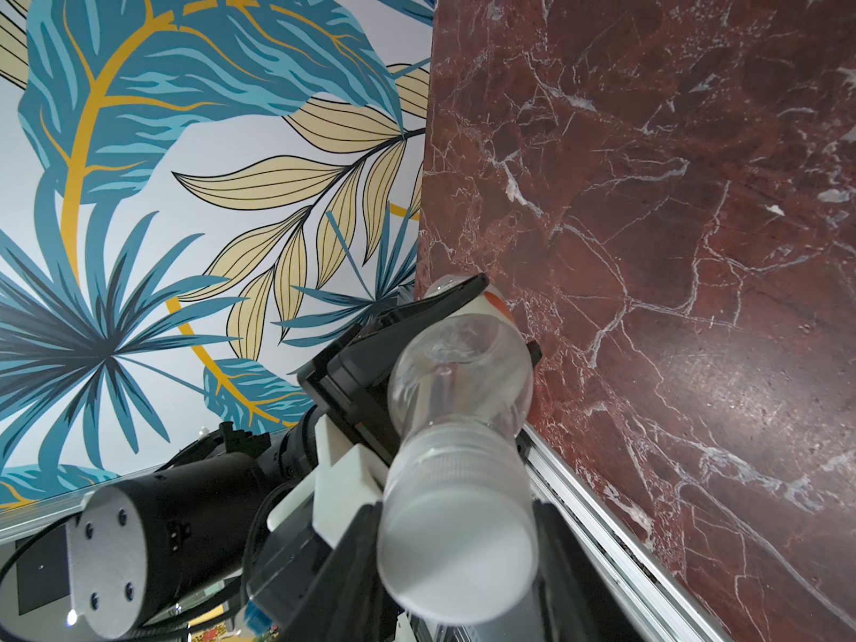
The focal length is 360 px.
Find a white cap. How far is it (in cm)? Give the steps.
Position in the image: (457, 536)
Opposite edges: (380, 524), (534, 524)
Size in the image = 534 - 380 = 154 px
True size ≈ 3.4 cm
Distance = focal length · true size / size in the image = 360 · 3.4 / 154 = 7.9 cm
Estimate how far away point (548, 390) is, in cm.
43.0
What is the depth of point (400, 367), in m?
0.163
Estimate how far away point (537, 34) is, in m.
0.360
